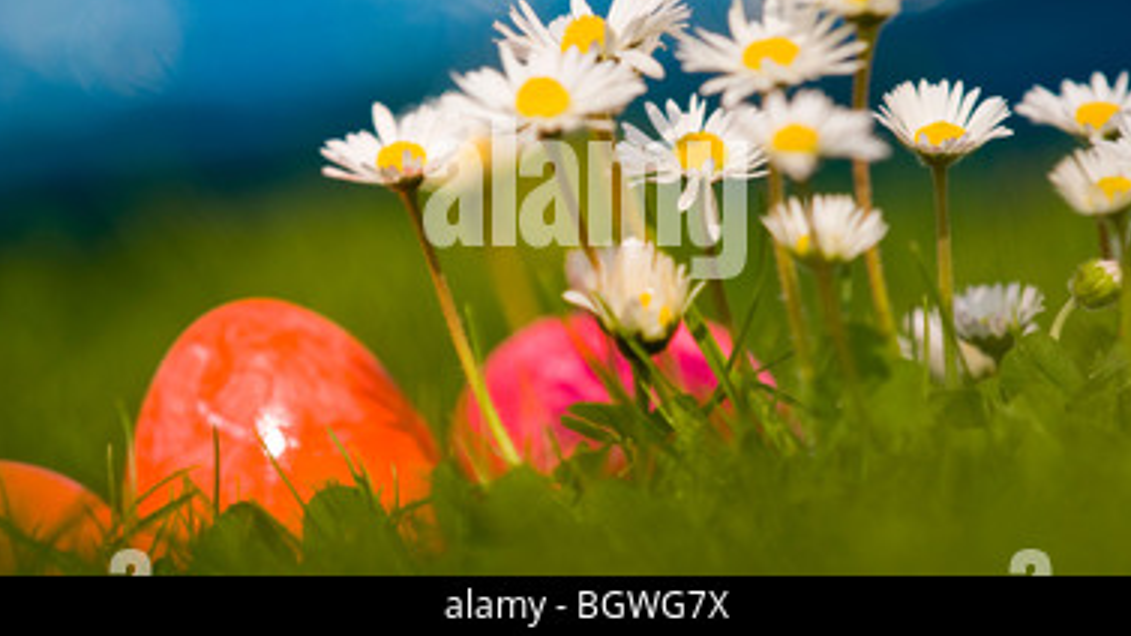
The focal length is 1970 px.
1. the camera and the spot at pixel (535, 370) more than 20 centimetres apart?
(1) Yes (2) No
1
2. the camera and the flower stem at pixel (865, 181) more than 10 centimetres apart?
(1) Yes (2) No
1
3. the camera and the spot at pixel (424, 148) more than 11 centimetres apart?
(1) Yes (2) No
1
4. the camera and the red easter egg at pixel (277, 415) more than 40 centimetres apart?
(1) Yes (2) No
2
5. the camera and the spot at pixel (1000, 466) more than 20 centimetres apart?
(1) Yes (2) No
1
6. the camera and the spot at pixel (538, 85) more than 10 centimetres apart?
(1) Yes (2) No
1
